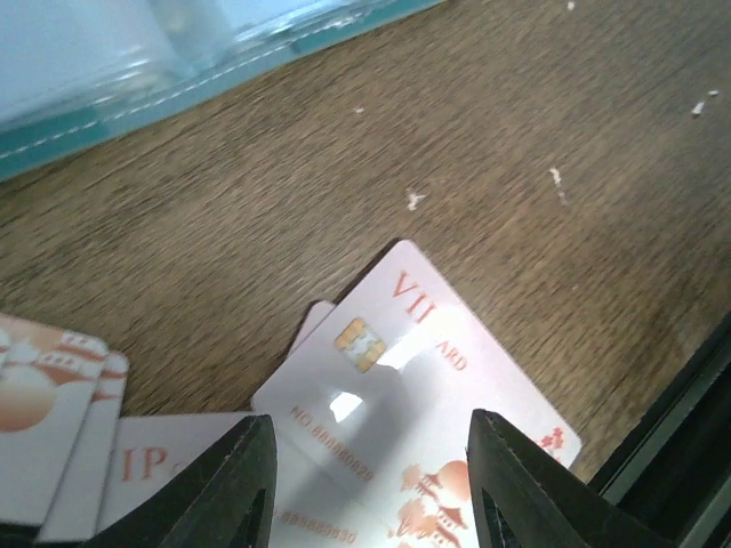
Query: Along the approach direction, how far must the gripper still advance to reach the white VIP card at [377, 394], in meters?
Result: around 0.017 meters
